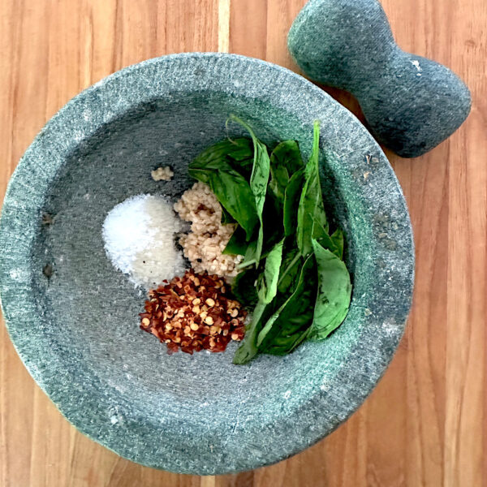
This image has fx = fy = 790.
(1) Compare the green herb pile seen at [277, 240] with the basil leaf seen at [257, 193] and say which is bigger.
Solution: The green herb pile
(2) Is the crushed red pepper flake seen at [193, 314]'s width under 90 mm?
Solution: Yes
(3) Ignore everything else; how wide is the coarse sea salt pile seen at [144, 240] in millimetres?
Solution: 41 mm
